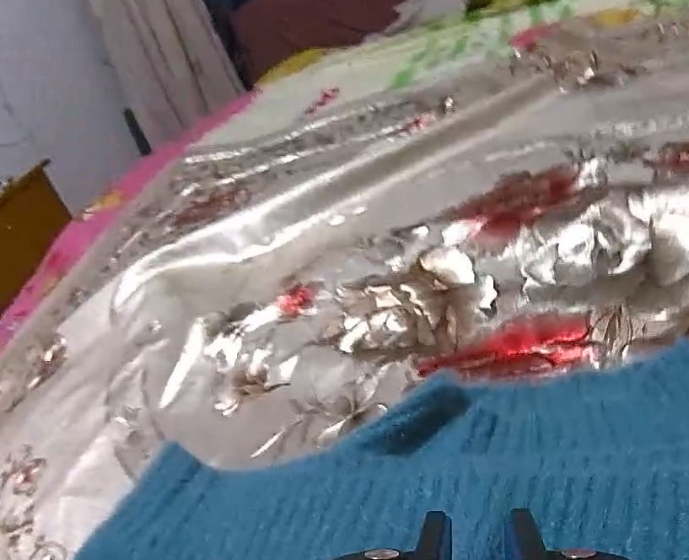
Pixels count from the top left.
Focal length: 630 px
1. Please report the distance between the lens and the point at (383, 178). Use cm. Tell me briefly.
Roughly 54.3 cm.
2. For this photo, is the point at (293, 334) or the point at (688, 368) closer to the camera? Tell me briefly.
The point at (688, 368), it seems.
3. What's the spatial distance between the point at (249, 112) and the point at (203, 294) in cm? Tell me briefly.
roughly 75.8 cm
